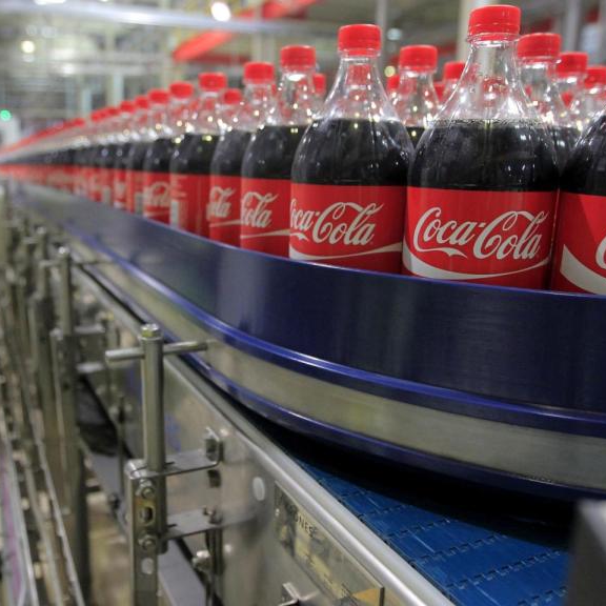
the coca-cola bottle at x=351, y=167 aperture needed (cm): 7.8
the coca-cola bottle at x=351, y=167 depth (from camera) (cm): 51.7
